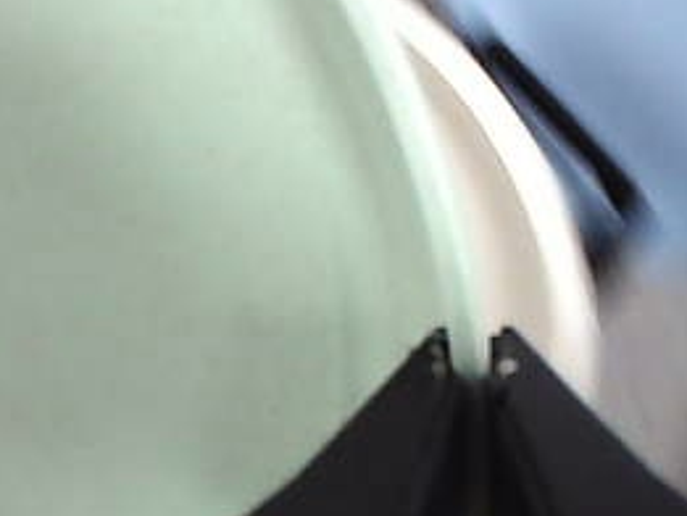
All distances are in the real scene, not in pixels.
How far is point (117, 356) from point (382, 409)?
7.1 centimetres

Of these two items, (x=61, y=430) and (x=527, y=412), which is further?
(x=61, y=430)

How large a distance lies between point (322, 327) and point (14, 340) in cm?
4.9

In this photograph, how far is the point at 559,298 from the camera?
0.332 m

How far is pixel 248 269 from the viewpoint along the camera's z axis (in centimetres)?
15.8

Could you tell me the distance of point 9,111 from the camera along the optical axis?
16.5cm

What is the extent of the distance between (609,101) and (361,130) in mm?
352

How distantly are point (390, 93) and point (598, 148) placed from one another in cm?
35.7

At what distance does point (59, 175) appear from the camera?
16.6 centimetres

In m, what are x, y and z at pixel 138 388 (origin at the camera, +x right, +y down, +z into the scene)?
(-0.028, 0.018, 0.172)

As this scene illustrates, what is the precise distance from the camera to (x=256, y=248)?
157 millimetres

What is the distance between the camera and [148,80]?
0.506 ft

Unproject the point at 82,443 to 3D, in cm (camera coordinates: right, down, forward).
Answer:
(-3.6, 2.6, 17.8)

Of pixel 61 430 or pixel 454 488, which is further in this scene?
pixel 61 430

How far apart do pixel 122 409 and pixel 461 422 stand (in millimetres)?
70

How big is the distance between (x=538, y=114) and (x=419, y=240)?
1.135 feet

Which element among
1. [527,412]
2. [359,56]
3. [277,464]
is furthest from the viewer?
[277,464]

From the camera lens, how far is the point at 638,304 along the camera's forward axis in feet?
1.695

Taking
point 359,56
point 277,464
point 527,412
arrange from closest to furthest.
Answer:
point 527,412
point 359,56
point 277,464

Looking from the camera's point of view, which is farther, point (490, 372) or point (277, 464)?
point (277, 464)

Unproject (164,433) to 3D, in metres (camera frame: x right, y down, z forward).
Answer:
(-0.024, 0.024, 0.172)

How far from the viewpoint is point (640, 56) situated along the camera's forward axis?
46.1cm

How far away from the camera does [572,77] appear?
479mm
